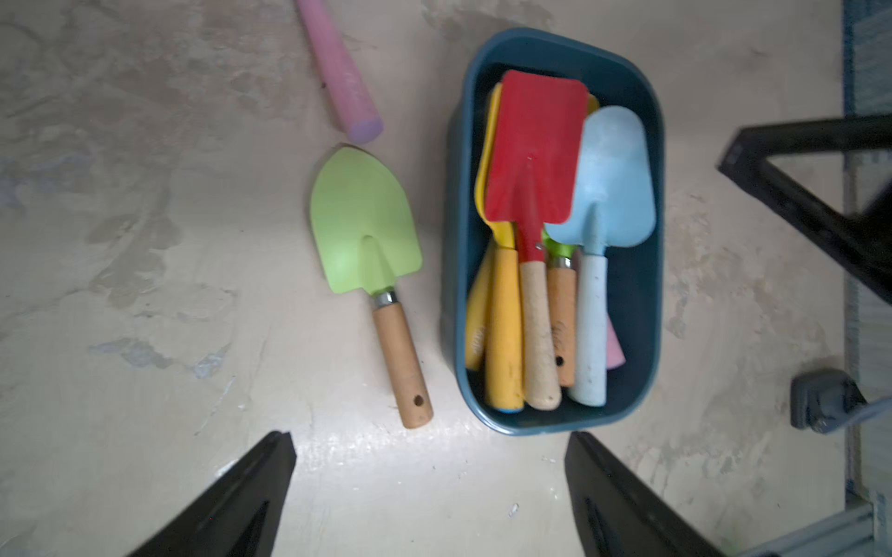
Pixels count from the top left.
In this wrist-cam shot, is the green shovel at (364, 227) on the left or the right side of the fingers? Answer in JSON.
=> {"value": "left"}
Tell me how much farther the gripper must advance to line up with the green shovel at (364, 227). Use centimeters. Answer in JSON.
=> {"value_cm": 15.6}
